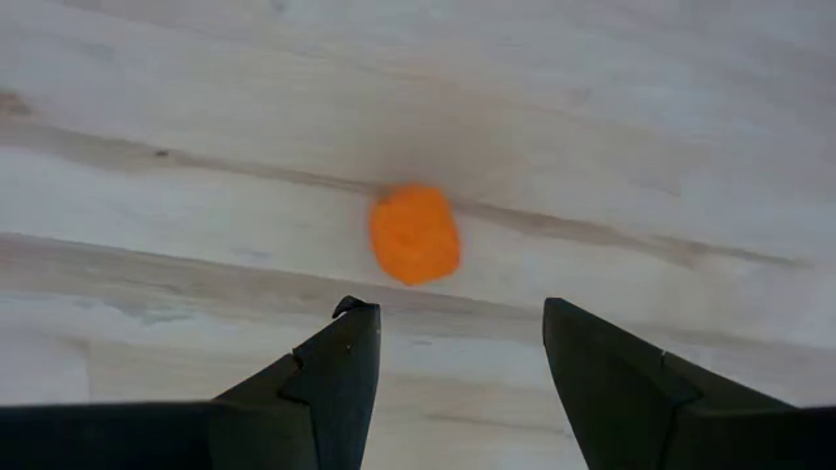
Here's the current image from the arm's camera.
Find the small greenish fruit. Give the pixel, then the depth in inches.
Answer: I can't answer that: there isn't a small greenish fruit in the photo.
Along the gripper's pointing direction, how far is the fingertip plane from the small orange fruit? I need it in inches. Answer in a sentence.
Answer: The remaining forward travel before the fingers are even with the small orange fruit is 2.5 in.
